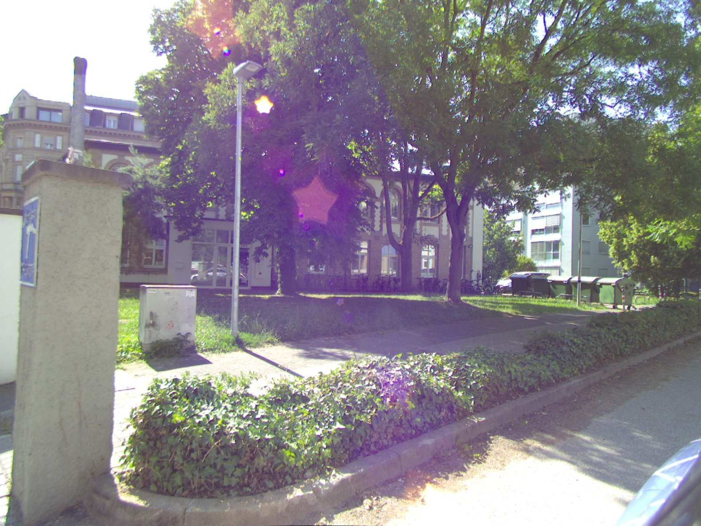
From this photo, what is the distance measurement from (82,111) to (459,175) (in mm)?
12095

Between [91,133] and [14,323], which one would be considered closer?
[91,133]

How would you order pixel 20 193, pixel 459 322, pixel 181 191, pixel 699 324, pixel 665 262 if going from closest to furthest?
pixel 459 322, pixel 699 324, pixel 181 191, pixel 665 262, pixel 20 193

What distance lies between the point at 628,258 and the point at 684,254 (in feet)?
11.7

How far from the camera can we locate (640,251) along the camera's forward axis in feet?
118

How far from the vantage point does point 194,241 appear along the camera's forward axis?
82.1 feet

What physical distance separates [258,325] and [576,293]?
19940 mm

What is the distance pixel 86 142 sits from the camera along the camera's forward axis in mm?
2734

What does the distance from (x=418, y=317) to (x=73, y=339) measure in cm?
787

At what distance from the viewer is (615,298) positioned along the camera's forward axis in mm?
21335

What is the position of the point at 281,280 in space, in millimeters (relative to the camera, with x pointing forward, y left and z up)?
(19332, 3119, -772)

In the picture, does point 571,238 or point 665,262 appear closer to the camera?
point 665,262

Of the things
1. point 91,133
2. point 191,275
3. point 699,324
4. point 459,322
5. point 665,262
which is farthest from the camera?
point 665,262

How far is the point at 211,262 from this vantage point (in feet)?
83.1

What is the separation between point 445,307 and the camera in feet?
48.1

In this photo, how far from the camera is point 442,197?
44.6 feet

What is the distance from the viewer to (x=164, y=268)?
2448cm

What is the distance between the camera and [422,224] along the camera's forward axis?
97.6ft

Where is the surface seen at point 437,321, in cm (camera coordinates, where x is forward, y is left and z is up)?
(1130, -220, -143)

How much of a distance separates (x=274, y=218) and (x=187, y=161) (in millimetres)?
9227

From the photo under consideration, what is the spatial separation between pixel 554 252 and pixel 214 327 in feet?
177

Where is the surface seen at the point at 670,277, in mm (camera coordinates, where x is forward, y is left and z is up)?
(35297, -24432, -1081)

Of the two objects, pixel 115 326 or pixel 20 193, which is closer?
pixel 115 326
